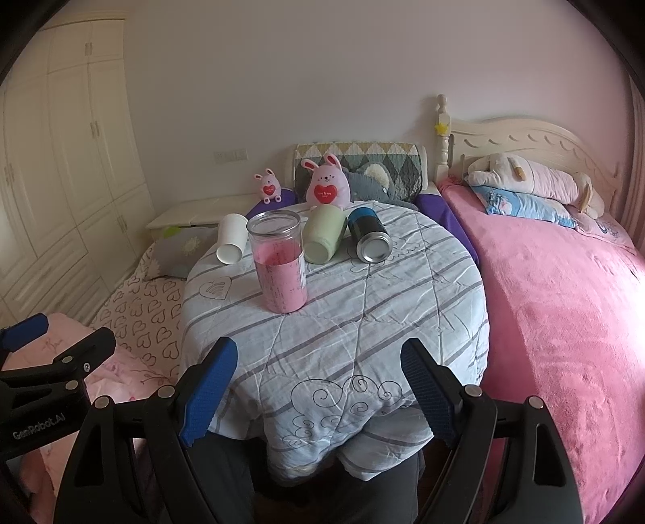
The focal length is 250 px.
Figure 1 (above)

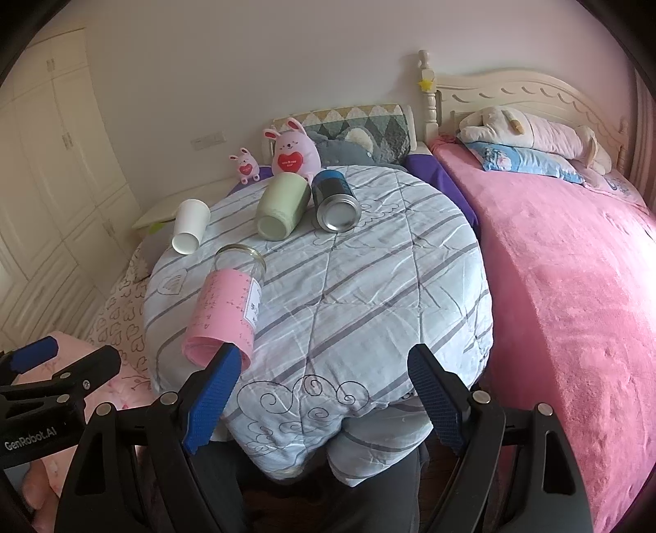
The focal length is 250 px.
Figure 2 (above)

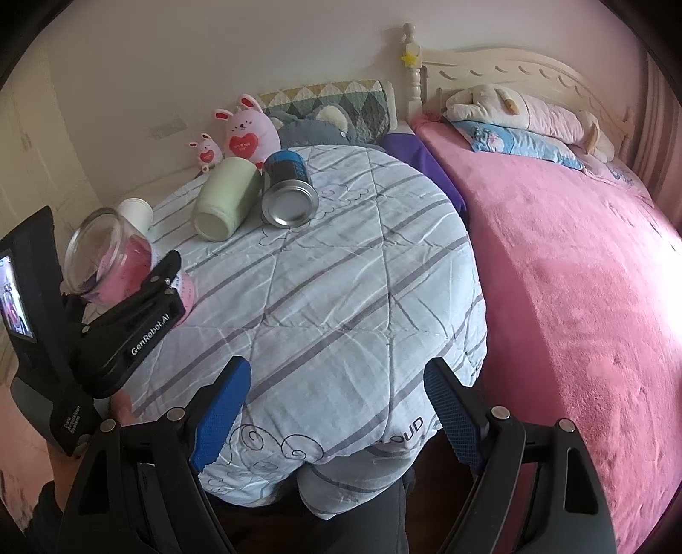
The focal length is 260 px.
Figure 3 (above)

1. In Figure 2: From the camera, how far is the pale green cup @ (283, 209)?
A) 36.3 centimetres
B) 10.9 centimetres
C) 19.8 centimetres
A
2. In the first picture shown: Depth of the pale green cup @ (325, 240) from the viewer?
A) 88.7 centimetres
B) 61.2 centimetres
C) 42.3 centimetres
C
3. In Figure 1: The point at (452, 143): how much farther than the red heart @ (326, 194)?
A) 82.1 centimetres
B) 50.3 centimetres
B
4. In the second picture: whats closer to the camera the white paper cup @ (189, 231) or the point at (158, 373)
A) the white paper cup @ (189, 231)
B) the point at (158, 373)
B
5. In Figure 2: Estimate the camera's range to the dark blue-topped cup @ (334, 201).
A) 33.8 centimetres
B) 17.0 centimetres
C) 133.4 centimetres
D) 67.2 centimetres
A
